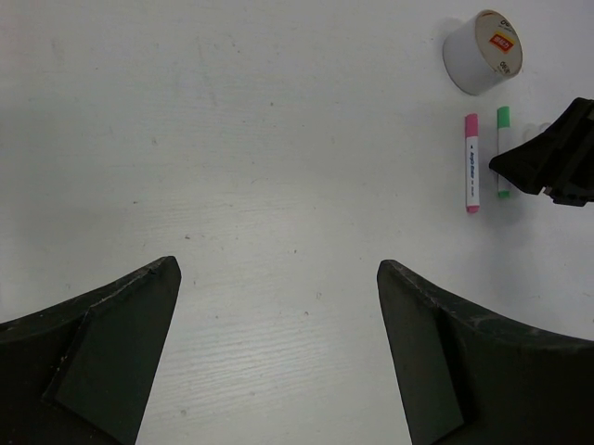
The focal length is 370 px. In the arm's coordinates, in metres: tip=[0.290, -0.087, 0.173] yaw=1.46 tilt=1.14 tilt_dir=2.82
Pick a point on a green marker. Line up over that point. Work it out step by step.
Green marker: pixel (504, 129)
Spot straight below the gripper: (200, 284)
Offset right in the picture ≈ 0.369 m
Offset up in the picture ≈ 0.206 m
Picture right, in the arm's axes = (cos(yaw), sin(yaw)) = (cos(1.46), sin(1.46)) = (0.111, 0.994)
Picture up, in the arm's axes = (-sin(yaw), cos(yaw)) = (-0.994, 0.111)
Move = offset right × picture right + offset up × picture up = 0.369 × (0.111, 0.994) + 0.206 × (-0.994, 0.111) = (-0.164, 0.390) m
Target = tip + move = (0.290, -0.087) + (-0.164, 0.390) = (0.126, 0.303) m
Distance to move = √((-0.164)² + 0.390²) = 0.423 m
Lined up to begin with (within 0.02 m)? 0.423 ≥ 0.02, so no
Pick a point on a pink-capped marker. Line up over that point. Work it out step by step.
Pink-capped marker: pixel (473, 203)
Spot straight below the gripper: (200, 284)
Offset right in the picture ≈ 0.302 m
Offset up in the picture ≈ 0.099 m
Picture right, in the arm's axes = (cos(yaw), sin(yaw)) = (cos(1.46), sin(1.46)) = (0.111, 0.994)
Picture up, in the arm's axes = (-sin(yaw), cos(yaw)) = (-0.994, 0.111)
Move = offset right × picture right + offset up × picture up = 0.302 × (0.111, 0.994) + 0.099 × (-0.994, 0.111) = (-0.065, 0.311) m
Target = tip + move = (0.290, -0.087) + (-0.065, 0.311) = (0.225, 0.224) m
Distance to move = √((-0.065)² + 0.311²) = 0.318 m
Lined up to begin with (within 0.02 m)? 0.318 ≥ 0.02, so no
